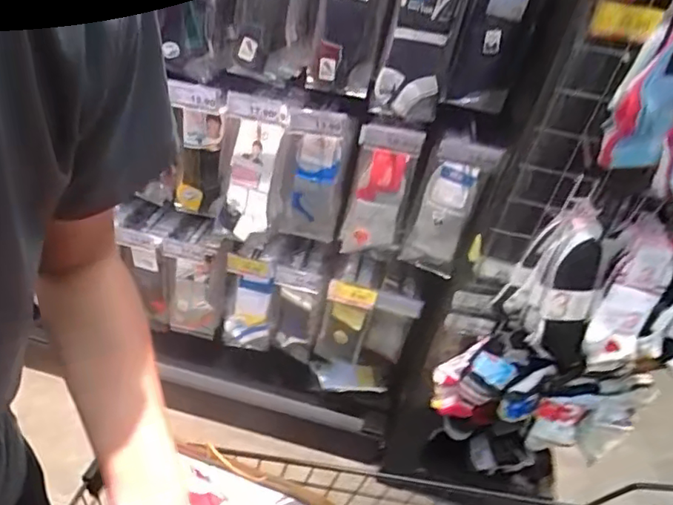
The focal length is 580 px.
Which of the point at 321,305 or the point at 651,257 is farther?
the point at 321,305

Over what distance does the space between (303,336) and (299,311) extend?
0.232ft

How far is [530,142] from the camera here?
980 millimetres

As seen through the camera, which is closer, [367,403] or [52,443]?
[52,443]

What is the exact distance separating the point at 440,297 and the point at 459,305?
0.113 metres

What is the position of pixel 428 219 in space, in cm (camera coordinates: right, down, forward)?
(17.6, -5.9, 119.8)

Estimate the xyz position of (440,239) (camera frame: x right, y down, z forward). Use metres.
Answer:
(0.203, -0.019, 1.203)

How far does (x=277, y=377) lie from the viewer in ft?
5.316

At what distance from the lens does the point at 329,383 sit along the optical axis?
5.224 feet

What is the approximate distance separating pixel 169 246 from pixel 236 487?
71.0 cm

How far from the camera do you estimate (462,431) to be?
4.094 ft

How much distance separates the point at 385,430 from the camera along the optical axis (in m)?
1.509

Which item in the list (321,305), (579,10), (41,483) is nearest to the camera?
(41,483)

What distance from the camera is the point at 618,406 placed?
1.199 metres

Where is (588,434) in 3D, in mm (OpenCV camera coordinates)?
(504, 373, 1207)

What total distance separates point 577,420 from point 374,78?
2.443 feet

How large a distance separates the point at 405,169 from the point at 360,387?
0.708 meters

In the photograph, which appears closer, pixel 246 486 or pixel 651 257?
pixel 246 486

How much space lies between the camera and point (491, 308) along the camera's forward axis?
1.137m

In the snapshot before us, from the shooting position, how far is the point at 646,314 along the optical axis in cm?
102.6

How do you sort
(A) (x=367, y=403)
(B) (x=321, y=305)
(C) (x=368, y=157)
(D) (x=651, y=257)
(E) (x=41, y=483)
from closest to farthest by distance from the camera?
(E) (x=41, y=483), (D) (x=651, y=257), (C) (x=368, y=157), (B) (x=321, y=305), (A) (x=367, y=403)

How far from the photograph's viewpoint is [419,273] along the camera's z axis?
1360 millimetres

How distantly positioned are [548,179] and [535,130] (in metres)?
0.102
